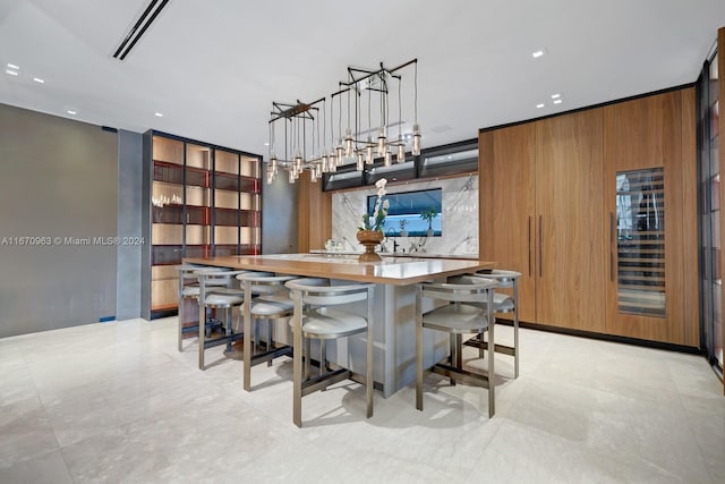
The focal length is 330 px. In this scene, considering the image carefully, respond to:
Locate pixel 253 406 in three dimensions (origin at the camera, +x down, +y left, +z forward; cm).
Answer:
(111, 74, 224)

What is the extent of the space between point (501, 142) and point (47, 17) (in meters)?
4.62

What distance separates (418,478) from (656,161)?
12.8ft

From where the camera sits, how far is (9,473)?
160 cm

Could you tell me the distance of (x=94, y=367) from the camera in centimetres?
294

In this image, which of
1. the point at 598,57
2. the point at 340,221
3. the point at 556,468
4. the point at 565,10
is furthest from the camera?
the point at 340,221

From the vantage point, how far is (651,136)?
137 inches

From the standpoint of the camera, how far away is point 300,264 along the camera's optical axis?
9.53ft

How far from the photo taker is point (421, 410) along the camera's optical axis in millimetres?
2184

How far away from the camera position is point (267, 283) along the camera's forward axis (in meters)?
2.63

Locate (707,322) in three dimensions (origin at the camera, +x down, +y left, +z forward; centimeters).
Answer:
(76, -327, 315)

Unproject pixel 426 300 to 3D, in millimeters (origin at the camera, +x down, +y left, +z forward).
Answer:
(492, -534, 2775)

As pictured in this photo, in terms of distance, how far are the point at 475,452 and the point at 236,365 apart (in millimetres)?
2131

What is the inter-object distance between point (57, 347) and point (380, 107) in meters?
4.39

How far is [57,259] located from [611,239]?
6.66 m

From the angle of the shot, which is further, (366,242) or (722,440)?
(366,242)

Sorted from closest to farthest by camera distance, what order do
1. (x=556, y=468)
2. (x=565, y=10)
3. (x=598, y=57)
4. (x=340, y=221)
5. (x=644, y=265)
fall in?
(x=556, y=468), (x=565, y=10), (x=598, y=57), (x=644, y=265), (x=340, y=221)

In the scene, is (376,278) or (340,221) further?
(340,221)

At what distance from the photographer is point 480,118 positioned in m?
4.29

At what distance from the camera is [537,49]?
2719 millimetres

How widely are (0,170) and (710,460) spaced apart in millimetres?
6568

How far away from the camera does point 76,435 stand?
6.26ft

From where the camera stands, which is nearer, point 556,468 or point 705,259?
point 556,468
